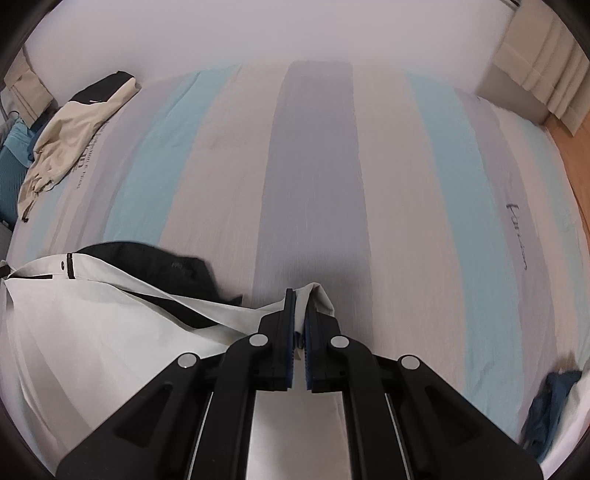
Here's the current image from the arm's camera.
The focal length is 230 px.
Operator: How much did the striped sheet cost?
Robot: Can't tell from the photo.
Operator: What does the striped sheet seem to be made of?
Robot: It seems to be made of woven fabric.
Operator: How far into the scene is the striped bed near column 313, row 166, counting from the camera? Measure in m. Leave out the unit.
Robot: 0.332
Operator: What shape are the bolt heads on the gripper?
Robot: The bolt heads are round.
